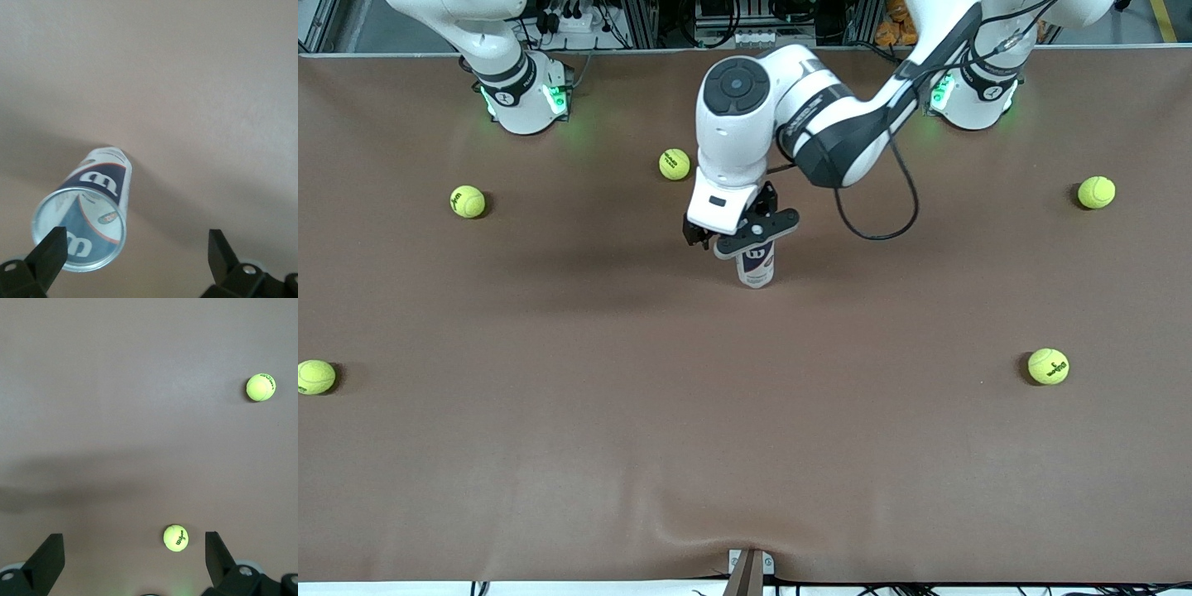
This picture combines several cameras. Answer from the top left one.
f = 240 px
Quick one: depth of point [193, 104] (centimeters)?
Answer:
38.7
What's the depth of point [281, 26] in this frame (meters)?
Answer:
0.370
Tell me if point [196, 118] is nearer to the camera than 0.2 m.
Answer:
no
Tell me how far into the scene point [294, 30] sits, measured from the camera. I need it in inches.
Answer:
14.6
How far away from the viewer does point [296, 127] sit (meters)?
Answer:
0.400
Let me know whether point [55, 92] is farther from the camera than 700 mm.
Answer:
no
